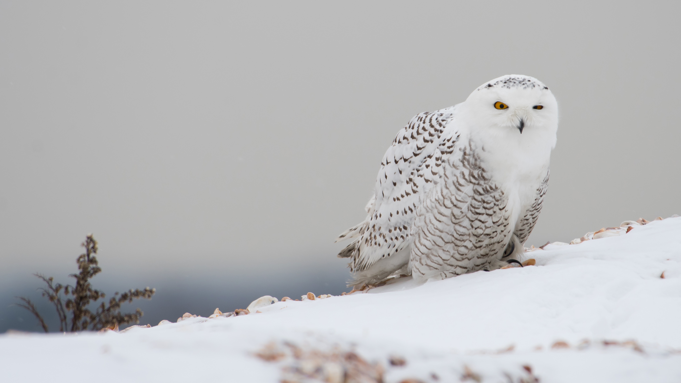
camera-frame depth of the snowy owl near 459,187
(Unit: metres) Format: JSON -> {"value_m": 1.020}
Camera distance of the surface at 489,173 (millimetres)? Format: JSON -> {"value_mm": 1008}
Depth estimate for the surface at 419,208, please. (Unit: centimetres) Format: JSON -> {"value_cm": 108.9}
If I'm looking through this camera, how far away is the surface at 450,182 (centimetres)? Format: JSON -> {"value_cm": 102.8}
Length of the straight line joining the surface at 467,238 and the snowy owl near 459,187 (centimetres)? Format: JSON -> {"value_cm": 9.8}
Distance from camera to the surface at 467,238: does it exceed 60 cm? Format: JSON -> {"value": true}
